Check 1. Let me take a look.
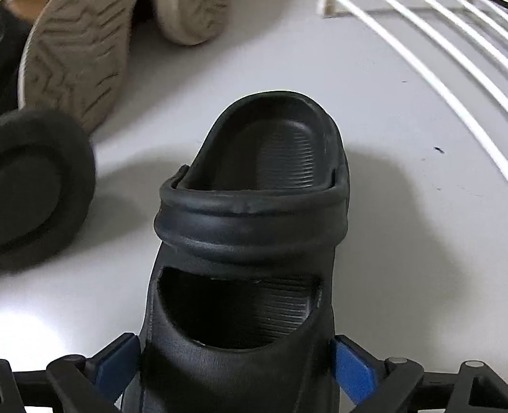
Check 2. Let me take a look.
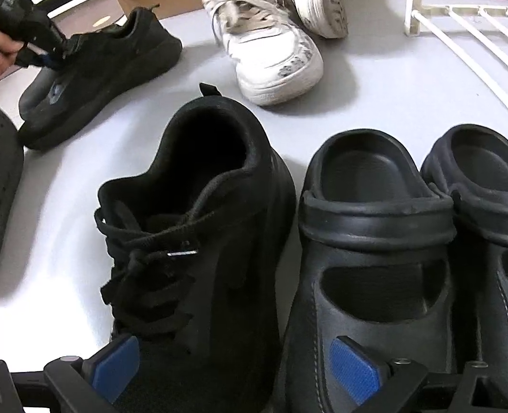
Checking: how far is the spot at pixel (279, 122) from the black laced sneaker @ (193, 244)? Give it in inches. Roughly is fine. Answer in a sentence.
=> From the spot at pixel (279, 122) to the black laced sneaker @ (193, 244) it is 9 inches.
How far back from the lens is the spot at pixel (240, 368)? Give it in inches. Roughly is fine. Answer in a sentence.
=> The spot at pixel (240, 368) lies at roughly 8 inches from the camera.
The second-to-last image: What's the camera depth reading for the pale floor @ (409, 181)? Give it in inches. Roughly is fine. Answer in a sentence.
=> The distance from the camera to the pale floor @ (409, 181) is 10 inches.
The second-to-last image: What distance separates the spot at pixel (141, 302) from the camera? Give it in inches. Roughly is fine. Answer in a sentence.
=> The spot at pixel (141, 302) is at a depth of 9 inches.
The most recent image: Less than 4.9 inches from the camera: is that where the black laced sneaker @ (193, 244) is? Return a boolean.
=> false
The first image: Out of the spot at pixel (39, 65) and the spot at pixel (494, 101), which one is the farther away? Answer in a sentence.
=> Of the spot at pixel (39, 65) and the spot at pixel (494, 101), the more distant from the viewpoint is the spot at pixel (494, 101).
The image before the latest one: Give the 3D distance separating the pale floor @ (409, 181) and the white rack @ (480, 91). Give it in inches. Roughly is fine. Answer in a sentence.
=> The actual distance between the pale floor @ (409, 181) and the white rack @ (480, 91) is close to 7 inches.
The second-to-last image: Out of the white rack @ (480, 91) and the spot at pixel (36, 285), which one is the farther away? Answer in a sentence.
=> Between the spot at pixel (36, 285) and the white rack @ (480, 91), the one that lies farther from the camera is the white rack @ (480, 91).
